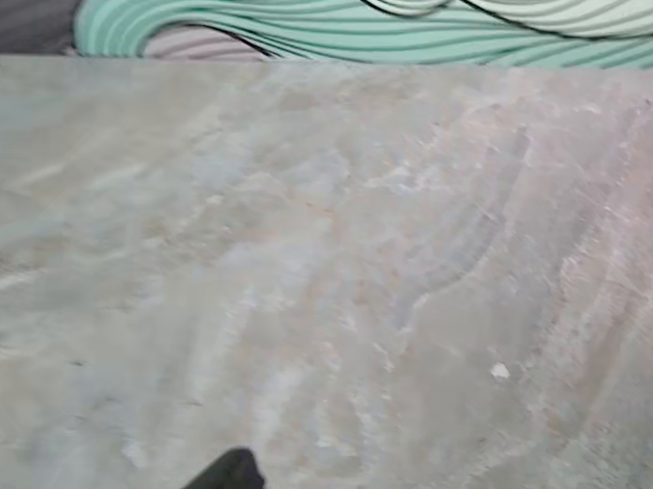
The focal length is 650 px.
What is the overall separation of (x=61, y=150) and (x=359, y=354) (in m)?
0.28

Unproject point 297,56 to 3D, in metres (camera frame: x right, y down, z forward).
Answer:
(-0.024, -0.148, 0.584)

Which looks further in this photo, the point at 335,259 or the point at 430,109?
the point at 430,109

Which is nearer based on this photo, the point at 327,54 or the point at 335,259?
the point at 335,259

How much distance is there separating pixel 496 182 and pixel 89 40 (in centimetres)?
38.7

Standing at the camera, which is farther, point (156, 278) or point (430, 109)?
point (430, 109)

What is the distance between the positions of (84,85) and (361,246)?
28.4 centimetres

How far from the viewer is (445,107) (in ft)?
1.56

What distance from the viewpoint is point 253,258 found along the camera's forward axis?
1.393 ft

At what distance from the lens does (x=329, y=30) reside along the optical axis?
1.829 feet

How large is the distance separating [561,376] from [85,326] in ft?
0.82

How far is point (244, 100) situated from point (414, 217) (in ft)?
0.59

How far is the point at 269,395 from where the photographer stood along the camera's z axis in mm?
362

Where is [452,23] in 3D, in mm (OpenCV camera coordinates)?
(94, -165, 517)

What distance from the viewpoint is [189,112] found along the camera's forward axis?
53.3 centimetres

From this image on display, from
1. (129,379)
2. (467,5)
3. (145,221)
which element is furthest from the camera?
(467,5)

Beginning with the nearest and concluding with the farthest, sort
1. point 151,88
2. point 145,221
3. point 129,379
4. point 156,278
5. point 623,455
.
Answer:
point 623,455
point 129,379
point 156,278
point 145,221
point 151,88

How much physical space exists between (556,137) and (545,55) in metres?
0.11

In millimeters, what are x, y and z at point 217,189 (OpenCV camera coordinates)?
(-63, -35, 471)

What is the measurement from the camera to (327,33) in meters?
0.56

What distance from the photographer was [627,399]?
0.992ft

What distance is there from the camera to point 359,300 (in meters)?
0.39

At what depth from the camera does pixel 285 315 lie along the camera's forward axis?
1.282 ft
